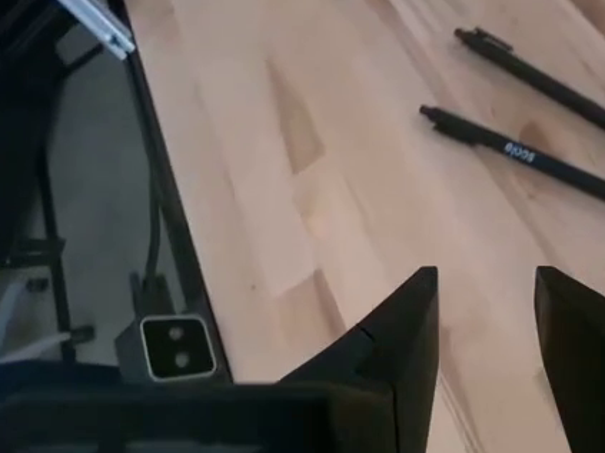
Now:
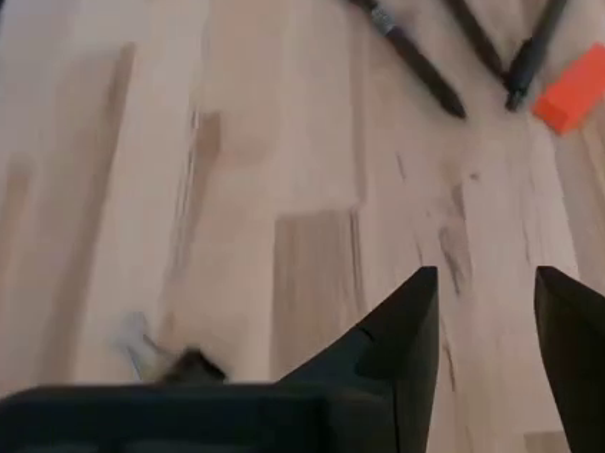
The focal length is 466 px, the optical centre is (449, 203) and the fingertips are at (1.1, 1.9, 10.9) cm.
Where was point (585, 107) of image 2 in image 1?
out of view
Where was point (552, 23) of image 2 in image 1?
out of view
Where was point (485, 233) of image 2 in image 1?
out of view
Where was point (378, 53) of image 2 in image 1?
[529, 182]
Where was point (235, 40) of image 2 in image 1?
[398, 228]
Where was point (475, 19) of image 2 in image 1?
[597, 105]
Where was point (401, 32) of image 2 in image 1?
[544, 156]
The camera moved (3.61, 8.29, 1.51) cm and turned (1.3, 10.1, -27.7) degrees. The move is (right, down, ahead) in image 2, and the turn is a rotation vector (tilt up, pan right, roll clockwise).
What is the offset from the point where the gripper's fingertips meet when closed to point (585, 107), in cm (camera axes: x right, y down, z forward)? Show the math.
Match in image 1: out of view, so can't triangulate
Depth ~ 21.6 cm
Right of the camera = (x - centre x) * depth / focal length = (585 - 449) * 21.6 / 466 = 6.3 cm
Down from the camera = (y - centre y) * depth / focal length = (107 - 203) * 21.6 / 466 = -4.4 cm
From the fingertips = (right, down, depth) - fingertips = (6.3, -4.4, 21.6) - (1.1, 1.9, 10.9) = (5.2, -6.3, 10.7) cm
Between the fingers? no
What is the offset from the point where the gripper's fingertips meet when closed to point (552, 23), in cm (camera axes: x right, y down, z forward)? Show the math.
Match in image 1: out of view, so can't triangulate
Depth ~ 23.2 cm
Right of the camera = (x - centre x) * depth / focal length = (552 - 449) * 23.2 / 466 = 5.1 cm
Down from the camera = (y - centre y) * depth / focal length = (23 - 203) * 23.2 / 466 = -9.0 cm
From the fingertips = (right, down, depth) - fingertips = (5.1, -9.0, 23.2) - (1.1, 1.9, 10.9) = (4.0, -10.9, 12.3) cm
Between the fingers? no
